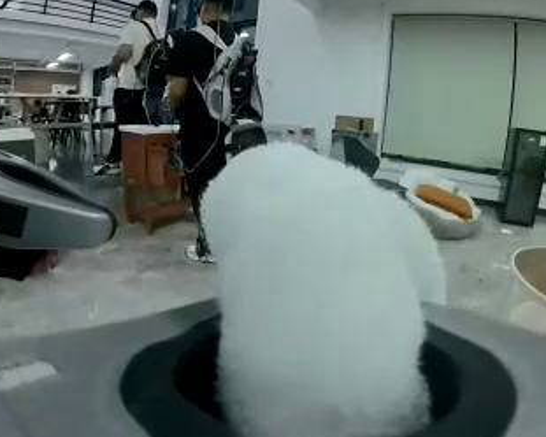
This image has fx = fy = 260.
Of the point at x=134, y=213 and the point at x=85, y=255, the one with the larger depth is the point at x=134, y=213.
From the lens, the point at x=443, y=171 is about 319 cm away.
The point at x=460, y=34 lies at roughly 247 cm from the camera.
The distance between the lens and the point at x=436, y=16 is 256 cm.
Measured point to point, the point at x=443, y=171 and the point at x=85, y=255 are 401 cm apart.
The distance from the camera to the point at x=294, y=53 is 383 cm.
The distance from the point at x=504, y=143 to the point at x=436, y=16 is 205 cm.
